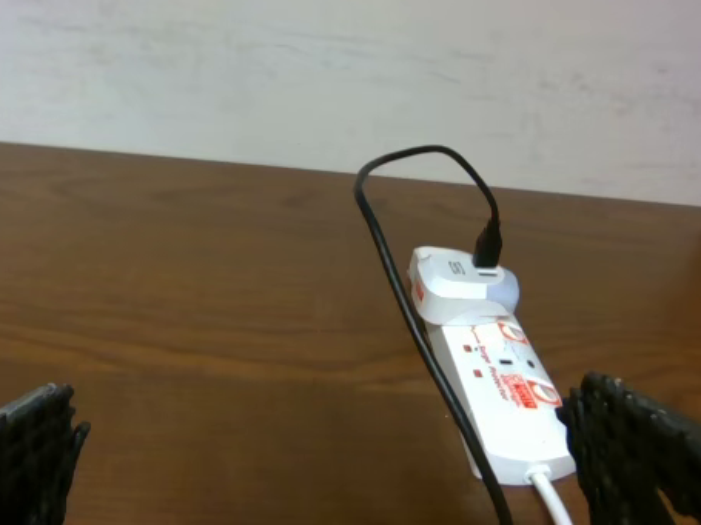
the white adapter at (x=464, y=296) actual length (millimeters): 163
